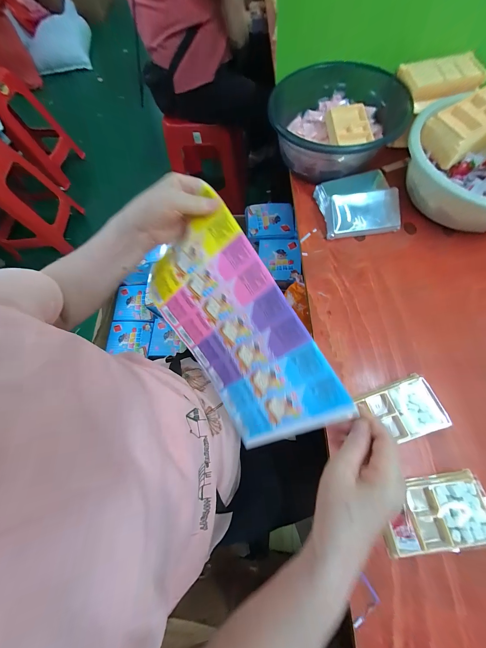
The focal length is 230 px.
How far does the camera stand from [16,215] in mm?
1064

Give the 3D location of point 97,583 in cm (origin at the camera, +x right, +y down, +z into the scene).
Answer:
(-10.1, 17.9, 15.6)

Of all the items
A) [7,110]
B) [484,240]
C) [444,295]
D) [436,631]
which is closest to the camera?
[436,631]

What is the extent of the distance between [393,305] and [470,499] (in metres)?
0.277

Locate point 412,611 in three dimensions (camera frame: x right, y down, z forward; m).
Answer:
(0.206, 0.350, 0.275)

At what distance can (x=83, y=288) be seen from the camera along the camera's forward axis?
34.6cm

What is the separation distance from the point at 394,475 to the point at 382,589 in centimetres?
21.8

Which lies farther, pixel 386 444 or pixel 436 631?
pixel 436 631

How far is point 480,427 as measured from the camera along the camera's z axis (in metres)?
0.327

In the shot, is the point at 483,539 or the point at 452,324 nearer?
the point at 483,539

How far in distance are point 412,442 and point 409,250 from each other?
326 millimetres

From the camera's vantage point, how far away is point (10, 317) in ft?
0.618

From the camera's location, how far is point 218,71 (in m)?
0.773

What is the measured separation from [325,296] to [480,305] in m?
0.246

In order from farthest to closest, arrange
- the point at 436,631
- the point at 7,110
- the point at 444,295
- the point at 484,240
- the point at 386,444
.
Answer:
the point at 7,110, the point at 484,240, the point at 444,295, the point at 436,631, the point at 386,444

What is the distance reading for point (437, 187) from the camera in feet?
1.264

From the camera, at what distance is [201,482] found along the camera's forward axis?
30.6 centimetres

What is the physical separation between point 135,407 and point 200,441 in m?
0.116

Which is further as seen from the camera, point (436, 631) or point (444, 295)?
point (444, 295)

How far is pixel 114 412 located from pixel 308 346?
216 millimetres

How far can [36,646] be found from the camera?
0.405 ft

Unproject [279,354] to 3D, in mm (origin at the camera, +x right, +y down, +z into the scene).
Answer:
(46, 39, 287)

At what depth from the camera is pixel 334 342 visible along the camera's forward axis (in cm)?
38.5
